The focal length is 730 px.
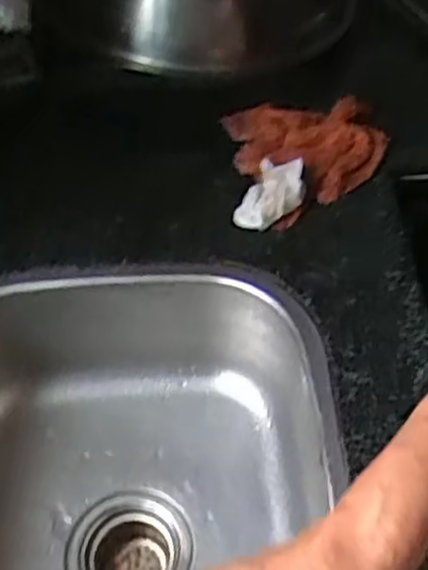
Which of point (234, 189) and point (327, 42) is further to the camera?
point (327, 42)

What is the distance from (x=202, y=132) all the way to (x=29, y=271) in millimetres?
222

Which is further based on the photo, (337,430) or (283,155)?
(283,155)

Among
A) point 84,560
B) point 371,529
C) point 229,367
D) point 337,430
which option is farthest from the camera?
point 229,367

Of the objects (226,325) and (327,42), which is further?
(327,42)

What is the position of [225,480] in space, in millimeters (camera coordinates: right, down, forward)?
(12, 186, 690)

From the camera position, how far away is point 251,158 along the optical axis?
27.95 inches

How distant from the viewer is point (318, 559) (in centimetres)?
28.3

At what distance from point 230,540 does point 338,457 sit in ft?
0.605

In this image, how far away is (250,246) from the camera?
0.662m

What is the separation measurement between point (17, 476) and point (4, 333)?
0.436ft

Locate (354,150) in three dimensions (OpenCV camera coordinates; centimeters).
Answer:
(13.5, -13.0, 69.5)

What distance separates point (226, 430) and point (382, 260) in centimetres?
23.0

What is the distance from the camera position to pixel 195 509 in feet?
2.220

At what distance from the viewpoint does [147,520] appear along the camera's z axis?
0.689 metres

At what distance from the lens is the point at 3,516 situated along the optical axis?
661 mm

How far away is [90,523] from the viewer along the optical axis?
67.8 centimetres

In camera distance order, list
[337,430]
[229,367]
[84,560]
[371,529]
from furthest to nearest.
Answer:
[229,367] → [84,560] → [337,430] → [371,529]

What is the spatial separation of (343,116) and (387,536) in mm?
504

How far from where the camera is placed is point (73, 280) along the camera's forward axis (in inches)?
25.36

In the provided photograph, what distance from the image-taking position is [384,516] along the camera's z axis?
0.289 meters

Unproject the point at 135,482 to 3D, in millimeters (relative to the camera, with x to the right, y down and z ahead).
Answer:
(-74, 189, 702)

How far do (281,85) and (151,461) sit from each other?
1.332 ft
